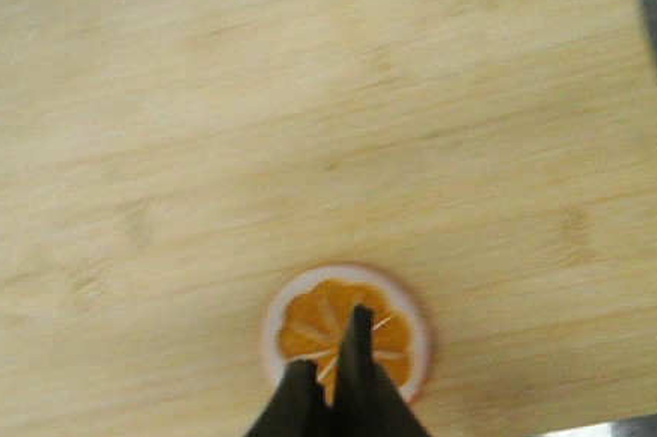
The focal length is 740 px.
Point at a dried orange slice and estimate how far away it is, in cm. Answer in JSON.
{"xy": [306, 318], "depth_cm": 25.5}
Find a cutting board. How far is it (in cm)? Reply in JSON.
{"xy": [128, 124], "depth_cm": 27.4}
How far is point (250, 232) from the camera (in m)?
0.265
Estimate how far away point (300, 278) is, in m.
0.257
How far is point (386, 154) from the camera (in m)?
0.262
